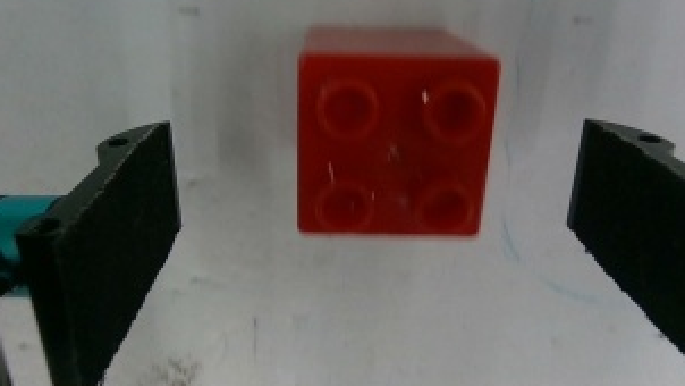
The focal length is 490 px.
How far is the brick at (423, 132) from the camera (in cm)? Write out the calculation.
Actual size ~ 2.9 cm
Edges: (299, 130), (491, 134)
Apparent size = sqrt((491 - 299)**2 + (134 - 130)**2) = 192 px
Distance from the camera = focal length * actual size / apparent size = 490 * 2.9 / 192 = 7.4 cm
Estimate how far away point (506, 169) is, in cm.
12.1
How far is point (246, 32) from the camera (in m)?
0.11
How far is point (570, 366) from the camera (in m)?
0.14
